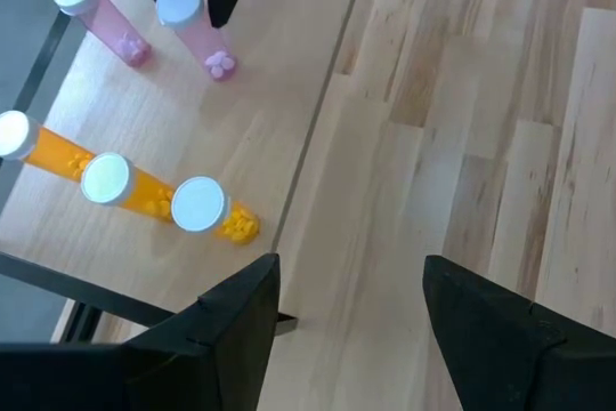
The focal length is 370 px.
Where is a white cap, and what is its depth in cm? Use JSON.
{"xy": [200, 204], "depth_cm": 17.0}
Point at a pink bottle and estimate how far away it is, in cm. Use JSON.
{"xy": [134, 45], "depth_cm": 25.9}
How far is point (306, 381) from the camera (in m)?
0.346
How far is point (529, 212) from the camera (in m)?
0.353
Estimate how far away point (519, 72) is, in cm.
38.6
